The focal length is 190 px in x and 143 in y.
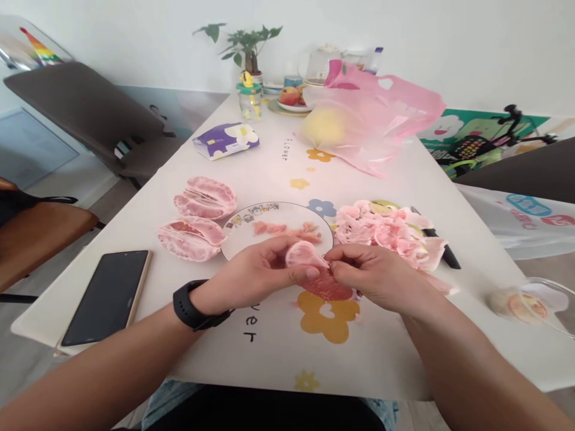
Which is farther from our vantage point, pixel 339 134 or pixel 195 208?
pixel 339 134

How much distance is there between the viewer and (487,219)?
1.979 feet

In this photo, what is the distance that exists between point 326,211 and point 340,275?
256 mm

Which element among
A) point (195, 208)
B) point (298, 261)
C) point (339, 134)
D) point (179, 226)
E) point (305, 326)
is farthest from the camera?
point (339, 134)

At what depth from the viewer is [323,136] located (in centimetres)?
53.0

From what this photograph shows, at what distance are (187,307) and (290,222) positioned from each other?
0.24 m

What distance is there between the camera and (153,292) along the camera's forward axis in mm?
296

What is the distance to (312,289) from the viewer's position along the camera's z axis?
8.52 inches

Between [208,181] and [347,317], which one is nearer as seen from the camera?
[347,317]

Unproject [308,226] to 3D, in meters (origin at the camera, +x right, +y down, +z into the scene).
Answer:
(0.042, 0.029, 0.372)

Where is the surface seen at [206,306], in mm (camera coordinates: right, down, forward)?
(-84, 124, 189)

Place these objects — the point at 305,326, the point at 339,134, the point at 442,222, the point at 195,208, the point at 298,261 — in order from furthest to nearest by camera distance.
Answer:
1. the point at 339,134
2. the point at 442,222
3. the point at 195,208
4. the point at 305,326
5. the point at 298,261

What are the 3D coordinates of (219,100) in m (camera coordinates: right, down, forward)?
(-0.390, -0.869, 1.051)

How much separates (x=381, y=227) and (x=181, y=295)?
12.42 inches

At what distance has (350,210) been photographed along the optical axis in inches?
14.95

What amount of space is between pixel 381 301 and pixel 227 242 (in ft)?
0.80

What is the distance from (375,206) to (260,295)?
33.5cm

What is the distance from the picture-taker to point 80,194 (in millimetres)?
1261

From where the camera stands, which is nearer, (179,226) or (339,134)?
(179,226)

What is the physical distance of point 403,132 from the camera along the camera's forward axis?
0.42 m

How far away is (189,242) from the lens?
0.31 meters

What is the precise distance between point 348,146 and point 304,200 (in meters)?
0.22

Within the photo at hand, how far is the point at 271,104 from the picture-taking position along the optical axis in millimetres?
841
